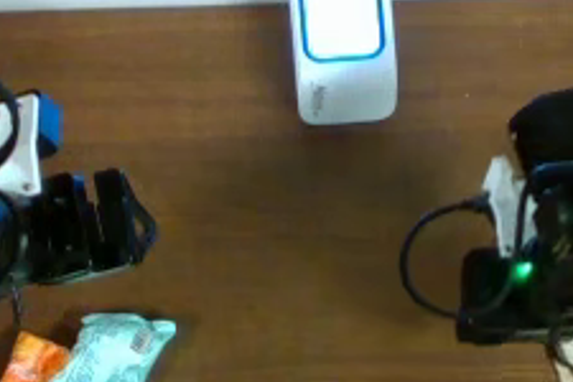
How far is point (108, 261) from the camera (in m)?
0.771
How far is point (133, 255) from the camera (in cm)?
76.5
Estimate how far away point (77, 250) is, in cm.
75.5
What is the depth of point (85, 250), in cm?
75.3
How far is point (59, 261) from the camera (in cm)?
76.0
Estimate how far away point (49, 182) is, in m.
0.760
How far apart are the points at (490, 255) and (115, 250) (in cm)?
27.2
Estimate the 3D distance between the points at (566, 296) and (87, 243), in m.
0.325
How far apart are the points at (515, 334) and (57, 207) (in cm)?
33.5
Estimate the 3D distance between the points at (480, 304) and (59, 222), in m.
0.299
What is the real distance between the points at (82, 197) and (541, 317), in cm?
33.2
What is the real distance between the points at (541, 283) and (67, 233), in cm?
32.2
